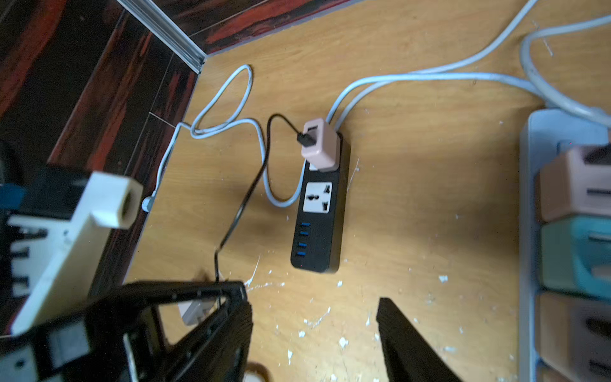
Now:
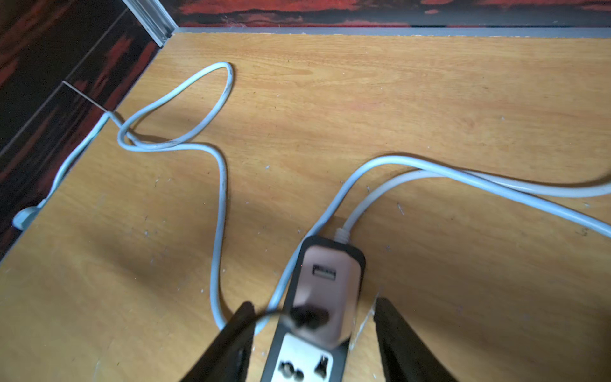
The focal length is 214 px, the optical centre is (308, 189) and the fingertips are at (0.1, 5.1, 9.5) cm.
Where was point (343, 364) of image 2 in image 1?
[337, 187]
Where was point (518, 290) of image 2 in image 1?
[436, 128]
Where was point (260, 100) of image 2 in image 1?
[272, 80]
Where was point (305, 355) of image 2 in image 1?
[318, 188]
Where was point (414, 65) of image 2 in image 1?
[367, 20]
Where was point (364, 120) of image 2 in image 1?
[339, 68]
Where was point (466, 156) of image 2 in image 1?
[404, 66]
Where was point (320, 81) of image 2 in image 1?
[308, 54]
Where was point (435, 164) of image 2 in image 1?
[383, 76]
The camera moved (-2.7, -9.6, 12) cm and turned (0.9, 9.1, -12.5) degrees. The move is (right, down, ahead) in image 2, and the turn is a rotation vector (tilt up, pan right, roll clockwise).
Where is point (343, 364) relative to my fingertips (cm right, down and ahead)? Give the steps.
Match in image 1: (337, 187)
Lens distortion: small
With the camera's turn undone = (337, 187) rotated by (-0.9, -9.1, 12.5) degrees = (302, 193)
Shift in y = 193 − 364 = -171 px
Pixels from centre = 193 − 189 = 4 px
Depth = (focal length × move down − pixels from centre × move ahead) ÷ shift = (214 × (-9.6) − 4 × 12) ÷ (-171) = (-2054.4 − 48) ÷ (-171) = -2102.4 ÷ (-171) = 12.3 cm
Right of the camera ≈ 2.0 cm
Down from the camera ≈ 9.4 cm
Offset = (right, down, depth) − fingertips = (2.0, 9.4, 12.3) − (0.1, 5.1, 9.5) = (1.9, 4.3, 2.8) cm
If I closed now, would that point be between the fingertips? no
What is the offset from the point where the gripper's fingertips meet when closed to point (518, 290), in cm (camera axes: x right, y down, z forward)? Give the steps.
Match in image 1: (436, 128)
Lens distortion: small, but non-square pixels can throw off triangulation
Estimated depth ≈ 14.4 cm
Right of the camera ≈ 14.1 cm
Down from the camera ≈ 6.4 cm
Offset = (right, down, depth) − fingertips = (14.1, 6.4, 14.4) − (0.1, 5.1, 9.5) = (14.0, 1.3, 4.9) cm
If I closed now, would that point be between the fingertips? no
